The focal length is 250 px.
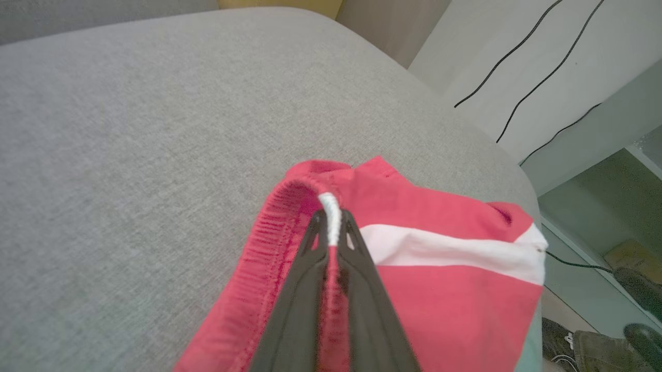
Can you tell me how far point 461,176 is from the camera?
270mm

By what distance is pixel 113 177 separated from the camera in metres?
0.124

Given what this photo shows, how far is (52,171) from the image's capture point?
0.115 metres

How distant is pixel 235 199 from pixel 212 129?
57mm

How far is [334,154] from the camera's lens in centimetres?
20.4

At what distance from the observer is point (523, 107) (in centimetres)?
64.5

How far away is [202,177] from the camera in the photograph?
0.144 m

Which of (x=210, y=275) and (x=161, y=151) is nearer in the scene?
(x=210, y=275)

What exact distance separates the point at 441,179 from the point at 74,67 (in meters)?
0.305

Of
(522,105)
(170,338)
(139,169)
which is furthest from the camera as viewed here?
(522,105)

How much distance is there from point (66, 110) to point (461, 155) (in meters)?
0.349

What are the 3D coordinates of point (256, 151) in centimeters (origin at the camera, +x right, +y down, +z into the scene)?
(-5.1, -3.2, 17.2)

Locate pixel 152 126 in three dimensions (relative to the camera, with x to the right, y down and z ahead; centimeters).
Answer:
(-10.9, -4.3, 15.1)

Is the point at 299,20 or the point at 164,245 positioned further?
the point at 299,20

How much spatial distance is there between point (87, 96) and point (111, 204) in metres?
0.085

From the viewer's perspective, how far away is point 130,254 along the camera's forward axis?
108 millimetres

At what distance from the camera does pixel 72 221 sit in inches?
4.19
